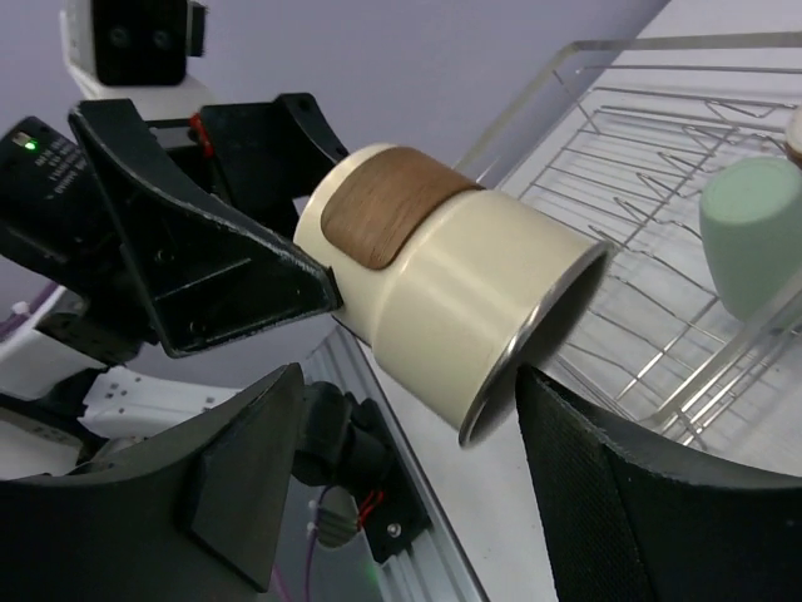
If the pale green tumbler at column 749, row 212 and the beige tumbler at column 466, row 285 were lined up directly in front of the lens without changing how far each is from it, which would stay fully visible, the pale green tumbler at column 749, row 212 or the beige tumbler at column 466, row 285?
Answer:
The beige tumbler.
If you moved straight from the lens to each object at the same pace, which trip, to the pale green tumbler at column 749, row 212 or the beige tumbler at column 466, row 285, would be quicker?
Answer:
The beige tumbler.
Along the camera's left-right direction, which way would the pale green tumbler at column 749, row 212 have to move to get farther from the beige tumbler at column 466, row 285: right or left?
Answer:
Right.
In the camera's image, would moving the beige tumbler at column 466, row 285 straight to the right head it toward the pale green tumbler at column 749, row 212?
Answer:
Yes.
